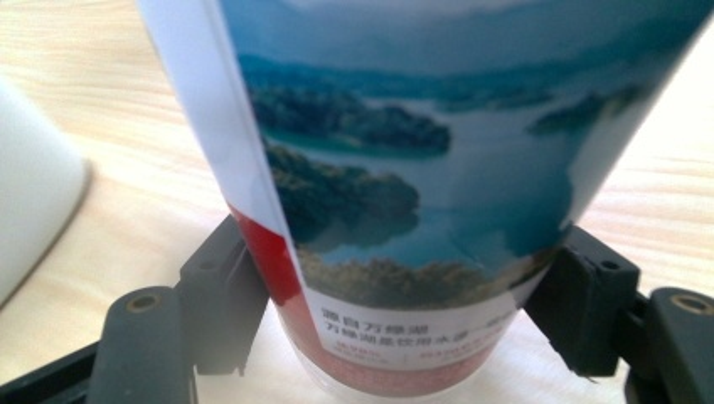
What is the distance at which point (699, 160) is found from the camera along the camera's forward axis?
17.1 cm

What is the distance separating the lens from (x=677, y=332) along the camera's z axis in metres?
0.06

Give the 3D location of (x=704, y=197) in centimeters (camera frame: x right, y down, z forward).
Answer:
(15.4, -0.2, 16.1)

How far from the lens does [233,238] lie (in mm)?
80

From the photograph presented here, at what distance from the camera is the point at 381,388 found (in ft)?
0.26

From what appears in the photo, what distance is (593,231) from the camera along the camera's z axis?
0.523 ft

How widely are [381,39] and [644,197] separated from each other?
0.609 ft

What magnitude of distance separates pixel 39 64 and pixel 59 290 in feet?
0.86

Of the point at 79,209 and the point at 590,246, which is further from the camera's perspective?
the point at 79,209

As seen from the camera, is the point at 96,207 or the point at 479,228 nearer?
the point at 479,228

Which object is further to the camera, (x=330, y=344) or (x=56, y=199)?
(x=56, y=199)

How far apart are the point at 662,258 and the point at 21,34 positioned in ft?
1.81

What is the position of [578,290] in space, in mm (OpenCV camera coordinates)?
(44, 18, 72)

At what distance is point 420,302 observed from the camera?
0.06 meters

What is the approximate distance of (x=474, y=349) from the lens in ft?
0.24

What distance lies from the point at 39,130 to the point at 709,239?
1.099 ft

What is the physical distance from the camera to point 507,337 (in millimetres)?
142

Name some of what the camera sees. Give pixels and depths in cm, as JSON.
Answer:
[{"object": "landscape label", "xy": [404, 169], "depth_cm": 4.0}]
